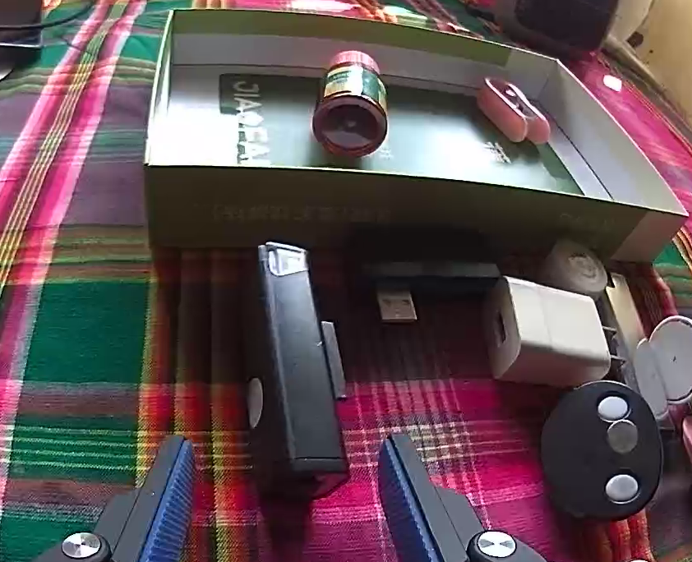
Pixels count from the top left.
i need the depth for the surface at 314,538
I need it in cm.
11.6cm
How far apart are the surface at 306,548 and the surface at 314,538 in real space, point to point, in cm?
0.3cm
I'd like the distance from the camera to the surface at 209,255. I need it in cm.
16.7cm
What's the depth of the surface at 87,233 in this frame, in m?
0.164m
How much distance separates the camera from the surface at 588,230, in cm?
19.9cm
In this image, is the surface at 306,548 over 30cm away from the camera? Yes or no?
no
